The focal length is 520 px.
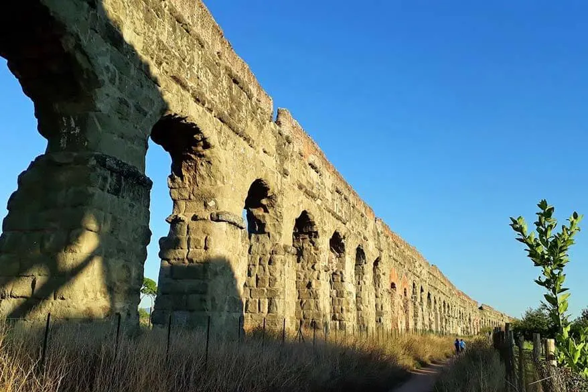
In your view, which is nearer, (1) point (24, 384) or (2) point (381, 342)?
(1) point (24, 384)

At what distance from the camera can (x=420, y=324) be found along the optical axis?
3050 cm

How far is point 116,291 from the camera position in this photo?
20.0 feet

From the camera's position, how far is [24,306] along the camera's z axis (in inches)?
221

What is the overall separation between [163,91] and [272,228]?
4899 mm

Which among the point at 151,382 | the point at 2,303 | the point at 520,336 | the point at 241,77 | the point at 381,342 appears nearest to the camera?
the point at 151,382

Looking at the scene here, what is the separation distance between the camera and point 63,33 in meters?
5.70

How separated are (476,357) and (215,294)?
6.67 meters

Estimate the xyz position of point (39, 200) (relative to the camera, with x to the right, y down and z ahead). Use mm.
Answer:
(-2926, 46, 6008)

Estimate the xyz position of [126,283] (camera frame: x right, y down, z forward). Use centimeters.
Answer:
(-203, 106, 632)

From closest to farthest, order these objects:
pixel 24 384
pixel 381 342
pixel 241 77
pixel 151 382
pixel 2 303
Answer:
pixel 24 384, pixel 151 382, pixel 2 303, pixel 241 77, pixel 381 342

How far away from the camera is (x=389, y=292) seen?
23562 mm

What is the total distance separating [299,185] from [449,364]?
597 centimetres

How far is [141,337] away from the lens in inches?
236

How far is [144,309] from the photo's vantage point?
3403 cm

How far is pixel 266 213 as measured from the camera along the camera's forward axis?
11578 mm

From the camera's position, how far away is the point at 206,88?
8570 millimetres

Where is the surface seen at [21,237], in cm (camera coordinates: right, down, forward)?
(-309, 47, 591)

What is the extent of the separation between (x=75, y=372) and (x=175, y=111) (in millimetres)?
4204

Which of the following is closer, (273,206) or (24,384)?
(24,384)

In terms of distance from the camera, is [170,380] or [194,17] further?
[194,17]

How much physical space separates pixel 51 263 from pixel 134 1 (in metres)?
3.57

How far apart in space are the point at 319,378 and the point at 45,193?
463cm
